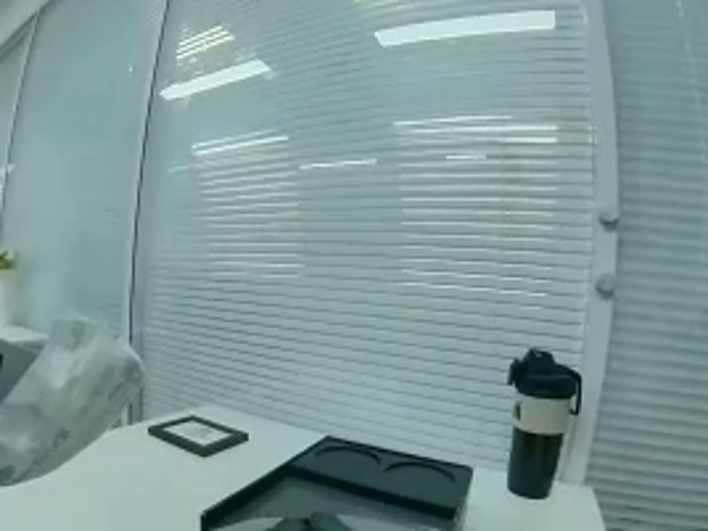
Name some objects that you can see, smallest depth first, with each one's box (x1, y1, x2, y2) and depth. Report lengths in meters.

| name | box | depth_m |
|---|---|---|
| black and white tumbler | [507, 349, 581, 499] | 0.496 |
| black cap | [507, 349, 581, 402] | 0.508 |

